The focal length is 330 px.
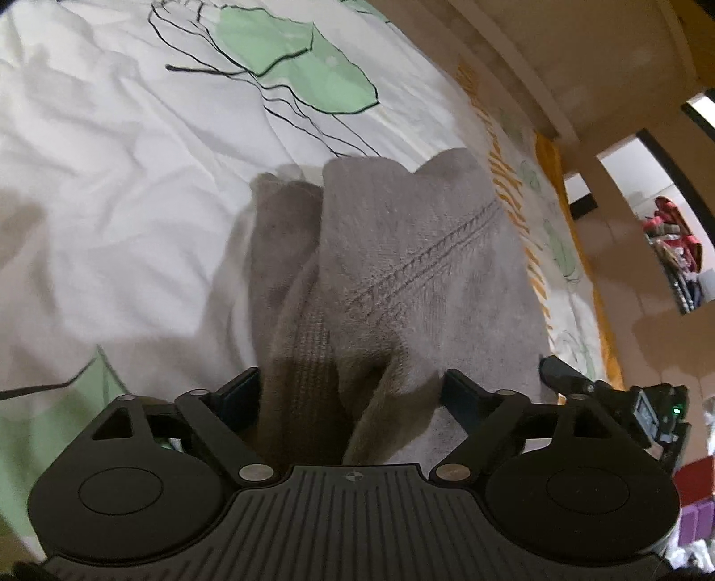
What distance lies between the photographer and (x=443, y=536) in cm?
4.5

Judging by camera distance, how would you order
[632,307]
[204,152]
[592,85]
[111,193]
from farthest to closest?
[592,85]
[632,307]
[204,152]
[111,193]

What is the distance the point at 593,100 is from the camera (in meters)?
0.85

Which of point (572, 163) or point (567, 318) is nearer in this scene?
point (567, 318)

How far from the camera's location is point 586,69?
29.87 inches

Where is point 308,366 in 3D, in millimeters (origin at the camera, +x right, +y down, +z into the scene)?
(-18, 26, 128)

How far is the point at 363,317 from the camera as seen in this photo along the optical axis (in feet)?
0.43

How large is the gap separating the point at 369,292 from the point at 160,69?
0.663 feet

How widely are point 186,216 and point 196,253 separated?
0.066ft

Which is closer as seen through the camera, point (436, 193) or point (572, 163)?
point (436, 193)

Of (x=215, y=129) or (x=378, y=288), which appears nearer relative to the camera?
(x=378, y=288)

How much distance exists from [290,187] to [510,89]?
3.777 ft

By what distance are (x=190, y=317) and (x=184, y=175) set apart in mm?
75

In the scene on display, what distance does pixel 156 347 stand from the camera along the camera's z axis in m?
0.11

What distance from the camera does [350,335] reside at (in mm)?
130

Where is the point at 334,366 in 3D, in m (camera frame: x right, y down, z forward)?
(-0.007, 0.026, 0.130)

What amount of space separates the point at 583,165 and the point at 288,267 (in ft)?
4.25

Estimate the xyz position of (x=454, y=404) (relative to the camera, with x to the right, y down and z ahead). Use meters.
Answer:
(0.039, 0.040, 0.121)

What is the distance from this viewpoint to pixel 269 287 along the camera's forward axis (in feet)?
0.49

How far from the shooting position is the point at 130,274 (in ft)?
0.36

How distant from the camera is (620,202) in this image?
800 mm

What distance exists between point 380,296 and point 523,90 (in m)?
1.22

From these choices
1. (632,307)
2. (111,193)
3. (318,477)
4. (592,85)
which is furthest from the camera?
(592,85)
